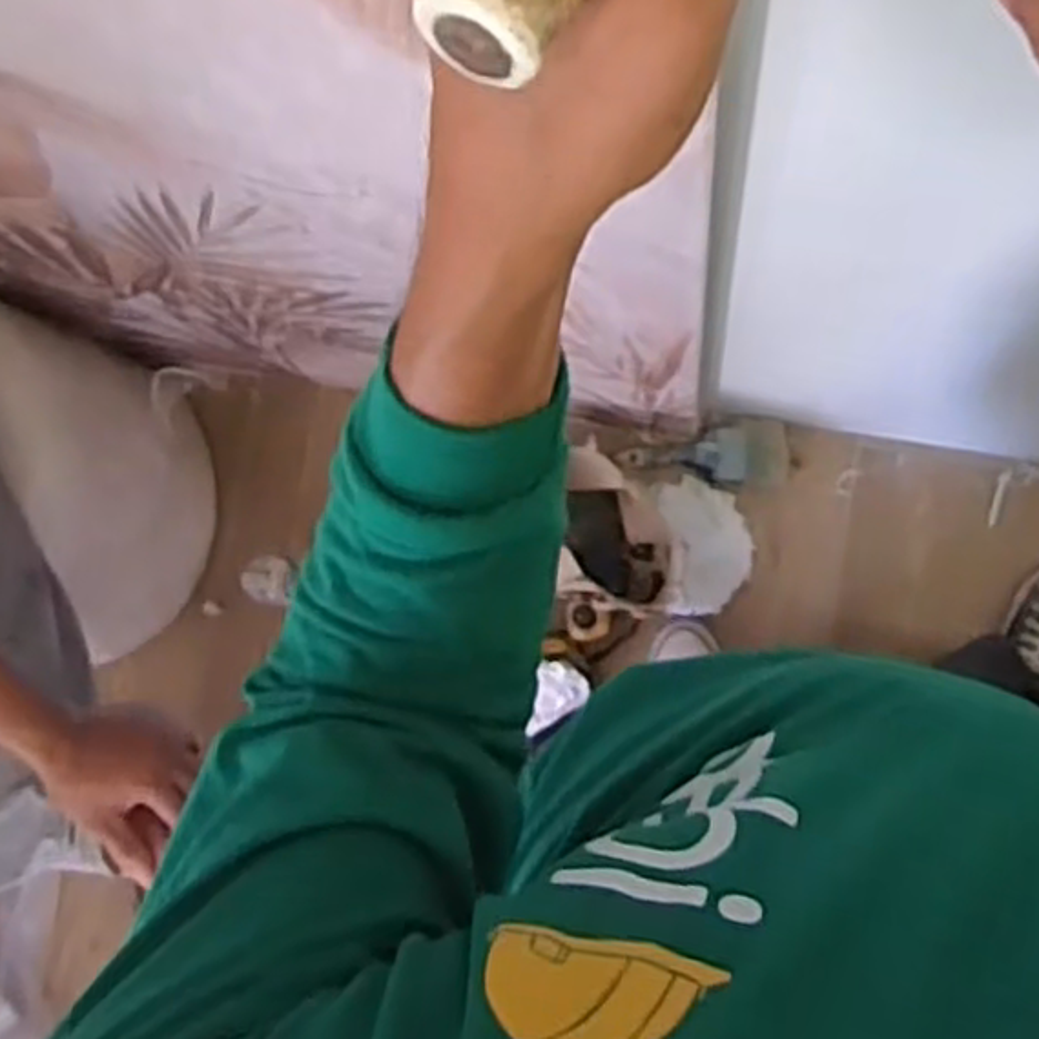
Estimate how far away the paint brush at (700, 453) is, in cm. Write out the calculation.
Edges: (613, 456), (790, 456)
True span parallel to the image plane ≈ 23.2 cm
Span in the image = 790 - 613 = 177 px
Focal length ≈ 1170 px
Distance = focal length * true span / span in the image = 1170 * 23.2 / 177 = 153.4 cm
